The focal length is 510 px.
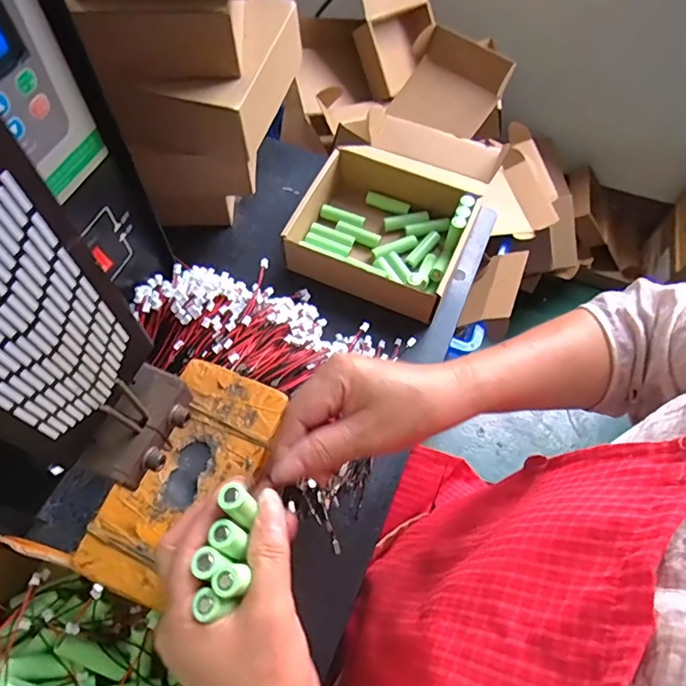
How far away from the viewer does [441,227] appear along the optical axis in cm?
54.0

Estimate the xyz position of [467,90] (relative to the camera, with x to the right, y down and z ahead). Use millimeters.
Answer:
(232, -470, 946)

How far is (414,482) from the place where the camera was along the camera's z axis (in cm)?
47.3

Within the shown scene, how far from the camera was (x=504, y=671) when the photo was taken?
0.736 feet

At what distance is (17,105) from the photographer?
262 millimetres

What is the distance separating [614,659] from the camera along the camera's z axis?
191 millimetres

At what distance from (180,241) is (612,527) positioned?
1.523ft

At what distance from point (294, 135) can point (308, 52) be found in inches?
6.44

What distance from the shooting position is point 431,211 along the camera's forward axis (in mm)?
556

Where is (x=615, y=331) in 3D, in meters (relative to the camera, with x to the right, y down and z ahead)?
(0.188, -0.008, 0.351)

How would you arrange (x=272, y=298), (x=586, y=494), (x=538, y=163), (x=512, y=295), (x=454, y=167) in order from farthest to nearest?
(x=538, y=163) → (x=512, y=295) → (x=454, y=167) → (x=272, y=298) → (x=586, y=494)

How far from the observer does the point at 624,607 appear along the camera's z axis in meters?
0.20

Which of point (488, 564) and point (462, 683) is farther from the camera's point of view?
point (488, 564)

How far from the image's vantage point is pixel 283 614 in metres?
0.23

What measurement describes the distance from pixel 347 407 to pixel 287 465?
0.05 meters

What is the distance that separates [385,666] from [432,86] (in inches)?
39.58

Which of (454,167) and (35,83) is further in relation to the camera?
(454,167)

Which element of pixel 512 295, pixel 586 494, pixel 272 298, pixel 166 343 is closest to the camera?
pixel 586 494

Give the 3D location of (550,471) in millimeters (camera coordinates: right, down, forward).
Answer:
(129, 80, 316)

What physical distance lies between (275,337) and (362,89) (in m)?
0.86

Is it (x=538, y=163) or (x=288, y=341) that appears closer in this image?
(x=288, y=341)

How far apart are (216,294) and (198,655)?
0.900 feet

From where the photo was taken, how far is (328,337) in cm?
48.1
